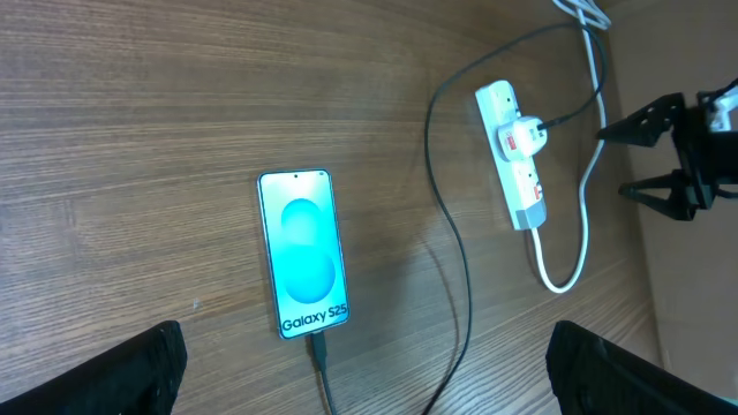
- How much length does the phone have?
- About 14.3cm.
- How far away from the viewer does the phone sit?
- About 33.5cm.
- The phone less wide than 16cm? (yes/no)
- Yes.
